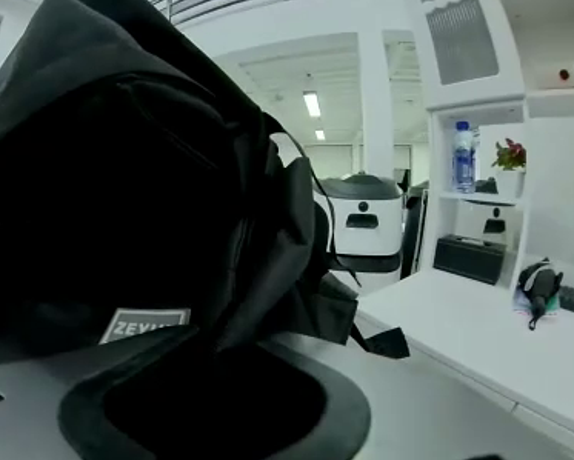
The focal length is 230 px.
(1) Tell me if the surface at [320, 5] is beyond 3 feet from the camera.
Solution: Yes
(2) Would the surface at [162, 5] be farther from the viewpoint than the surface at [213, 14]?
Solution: No
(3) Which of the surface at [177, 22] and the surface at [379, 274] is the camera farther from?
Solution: The surface at [177, 22]
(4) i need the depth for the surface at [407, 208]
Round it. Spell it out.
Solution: Four feet
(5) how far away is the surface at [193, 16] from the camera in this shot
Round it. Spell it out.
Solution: Six feet
